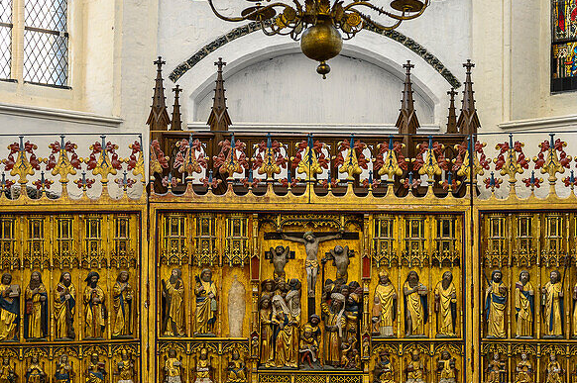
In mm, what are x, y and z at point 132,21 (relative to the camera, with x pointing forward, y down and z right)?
(16562, -2465, -2254)

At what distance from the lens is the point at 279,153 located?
12387 millimetres

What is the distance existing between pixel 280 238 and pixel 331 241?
570 mm

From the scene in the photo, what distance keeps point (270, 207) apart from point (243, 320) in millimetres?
1262

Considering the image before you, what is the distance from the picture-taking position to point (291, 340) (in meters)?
12.3

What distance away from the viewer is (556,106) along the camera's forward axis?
1665 centimetres

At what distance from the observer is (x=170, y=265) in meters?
12.3

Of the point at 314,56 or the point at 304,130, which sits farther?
the point at 304,130

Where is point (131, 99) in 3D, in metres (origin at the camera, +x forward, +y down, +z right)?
(16.33, -1.32, -2.24)

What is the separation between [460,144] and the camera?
12.5 meters

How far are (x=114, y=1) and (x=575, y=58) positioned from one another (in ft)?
22.2

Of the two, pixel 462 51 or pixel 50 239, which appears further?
pixel 462 51

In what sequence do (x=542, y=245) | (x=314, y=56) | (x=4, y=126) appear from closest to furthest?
(x=314, y=56)
(x=542, y=245)
(x=4, y=126)

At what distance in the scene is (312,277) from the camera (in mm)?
12350

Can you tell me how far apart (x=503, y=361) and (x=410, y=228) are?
1.75m

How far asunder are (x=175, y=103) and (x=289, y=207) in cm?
333

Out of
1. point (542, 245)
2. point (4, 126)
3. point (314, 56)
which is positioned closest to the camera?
point (314, 56)

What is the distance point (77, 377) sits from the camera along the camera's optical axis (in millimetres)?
12180

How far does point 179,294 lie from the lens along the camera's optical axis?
1228 centimetres

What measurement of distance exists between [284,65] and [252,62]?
0.49 metres

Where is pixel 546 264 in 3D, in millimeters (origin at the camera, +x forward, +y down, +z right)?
(12117, 792, 2790)

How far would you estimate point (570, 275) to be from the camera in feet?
39.7

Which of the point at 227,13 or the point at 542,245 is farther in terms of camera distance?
the point at 227,13
